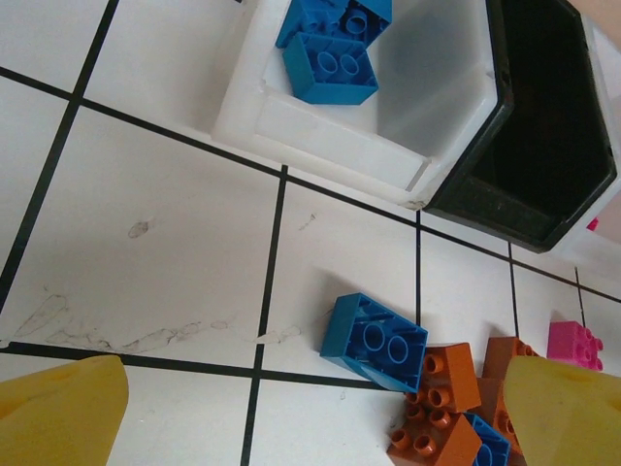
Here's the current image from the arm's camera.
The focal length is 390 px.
- With y measured upward from the image's bottom edge, is the y of the blue lego near <370, 340> less than the y of the blue brick near <495, 450>?
- no
- A hand reaching in from which edge of the photo is less likely to knock the blue brick near <495, 450>, left or right?
- left
- From the camera's view, does the blue brick near <495, 450> add to the count of things on the gripper's right side?
- yes
- If I exchange the positions of the pink brick near <572, 344> and the blue lego near <370, 340>, which way does the pink brick near <572, 344> travel in this photo, left or right?
- left
- Consider two claims. First: the blue lego near <370, 340> is farther from the lens than the pink brick near <572, 344>. Second: the pink brick near <572, 344> is farther from the lens than the blue lego near <370, 340>. Which one is wrong, the second claim or the first claim?
- the first claim
- Suppose something hits the pink brick near <572, 344> on the side opposite the blue lego near <370, 340>. Does the pink brick near <572, 344> move right or left in the image?
- left
